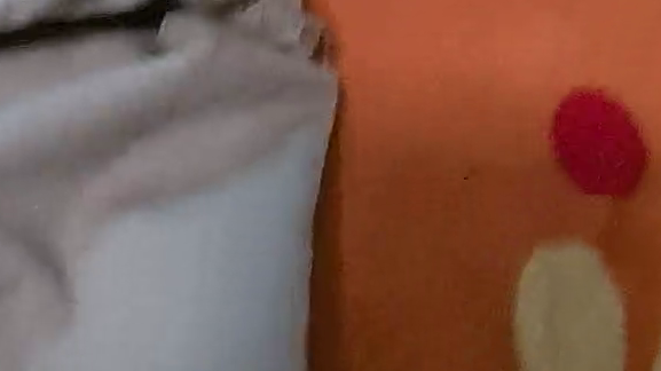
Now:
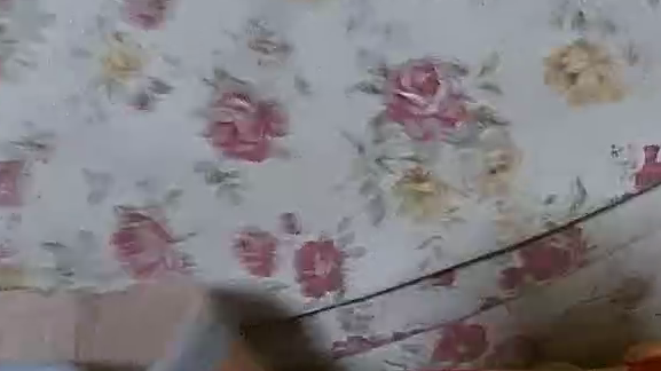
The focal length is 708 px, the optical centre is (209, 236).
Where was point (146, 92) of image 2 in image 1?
out of view
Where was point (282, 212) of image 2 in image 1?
out of view
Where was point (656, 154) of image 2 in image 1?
out of view
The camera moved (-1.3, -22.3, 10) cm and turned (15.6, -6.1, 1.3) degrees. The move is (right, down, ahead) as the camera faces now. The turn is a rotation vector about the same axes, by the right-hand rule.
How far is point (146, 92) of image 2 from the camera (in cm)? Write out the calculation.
In image 1: out of view, so can't triangulate
Estimated depth ≈ 25.3 cm
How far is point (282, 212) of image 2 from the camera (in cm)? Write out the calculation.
In image 1: out of view, so can't triangulate
Estimated depth ≈ 25.0 cm
